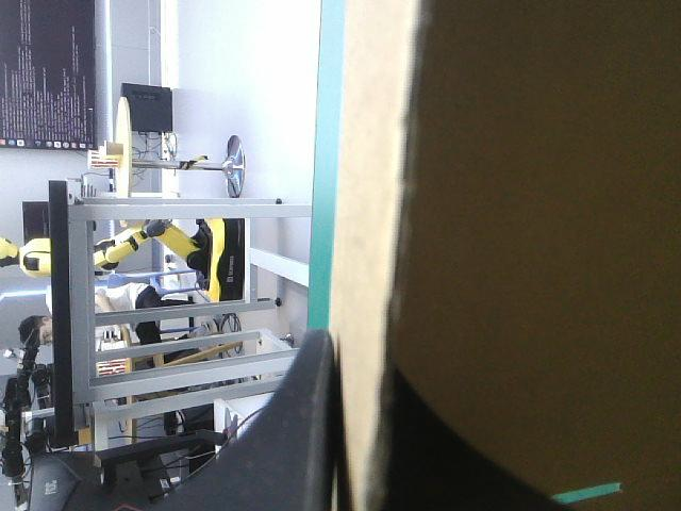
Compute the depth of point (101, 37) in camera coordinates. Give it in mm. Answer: Somewhere near 4147 mm.
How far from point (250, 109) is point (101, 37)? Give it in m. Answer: About 2.223 m, straight-line.
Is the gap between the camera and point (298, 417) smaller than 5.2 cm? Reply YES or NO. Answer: NO.
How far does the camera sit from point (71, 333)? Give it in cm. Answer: Looks like 137.6 cm.
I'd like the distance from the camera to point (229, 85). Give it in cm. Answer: About 294.9 cm from the camera.
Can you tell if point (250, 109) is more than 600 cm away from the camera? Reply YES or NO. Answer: NO.
